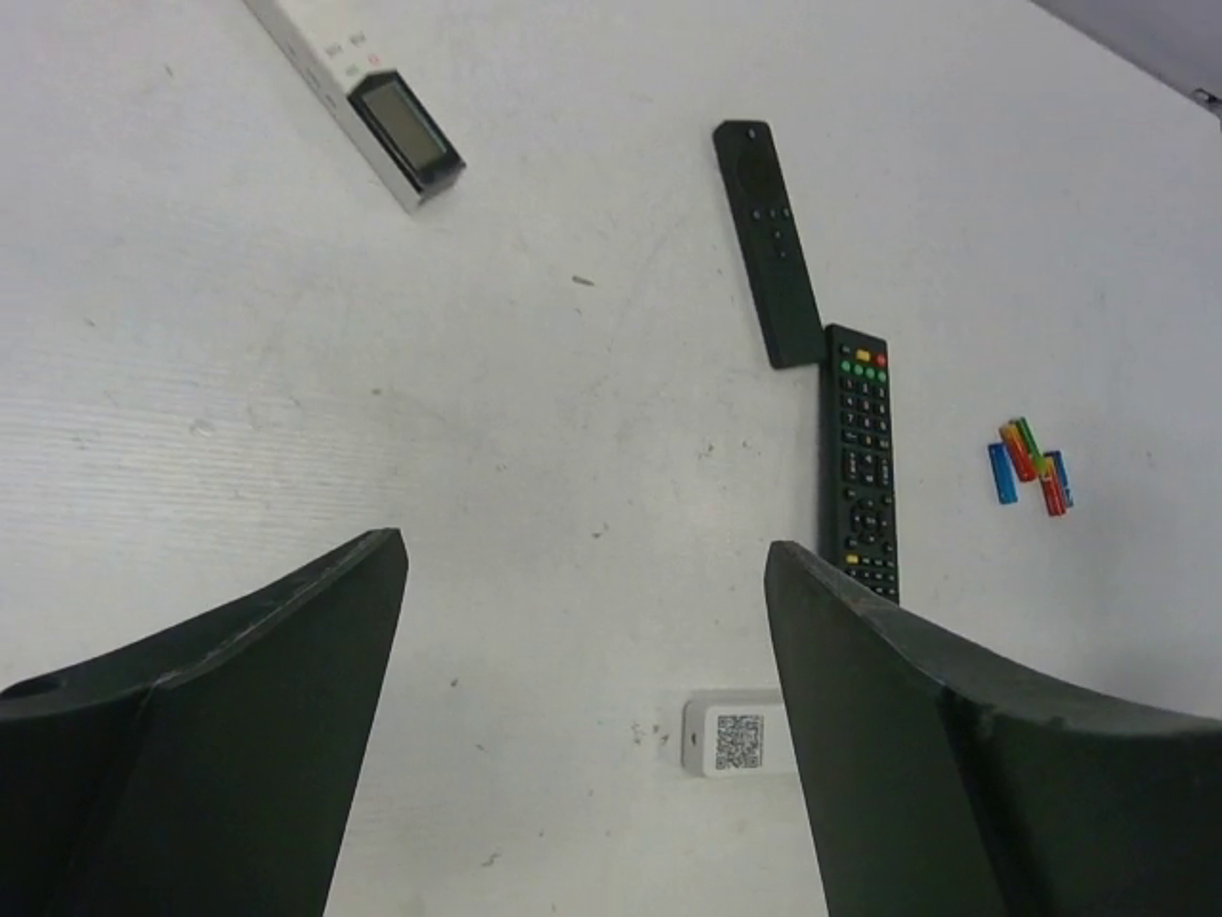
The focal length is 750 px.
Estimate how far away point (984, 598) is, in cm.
50.0
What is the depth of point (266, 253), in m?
0.319
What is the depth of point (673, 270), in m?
0.417
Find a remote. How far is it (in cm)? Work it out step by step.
Location: (778, 277)
Opposite edges: (737, 120), (801, 364)
Size in pixels = sqrt((801 - 737)^2 + (364 - 120)^2) = 252 px
Real size: about 14.9 cm
Depth = focal length * real size / size in pixels = 750 * 14.9 / 252 = 44.3 cm
